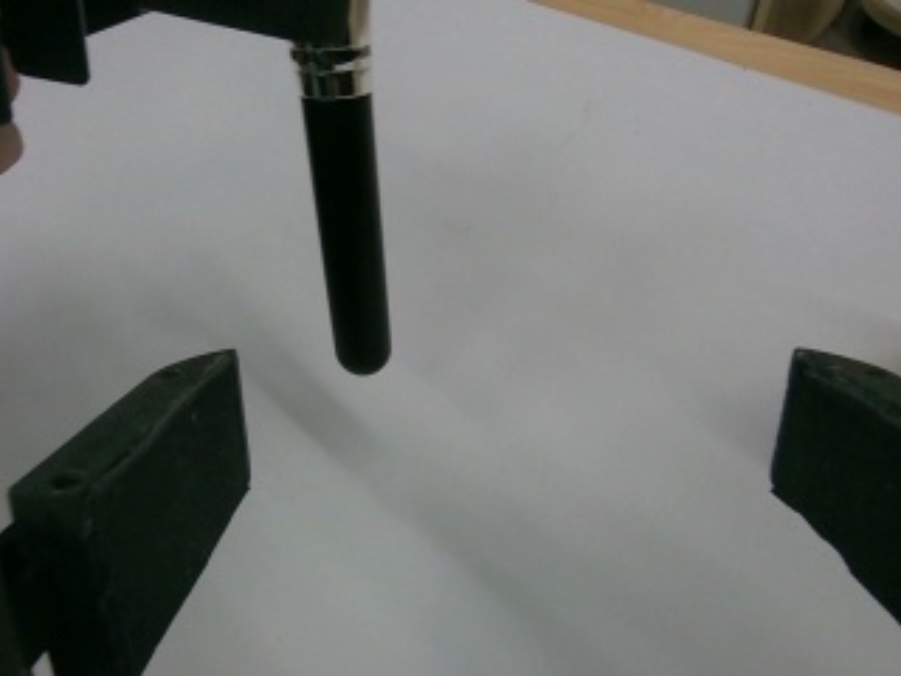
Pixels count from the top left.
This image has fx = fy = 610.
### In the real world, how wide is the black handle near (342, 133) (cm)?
1.4cm

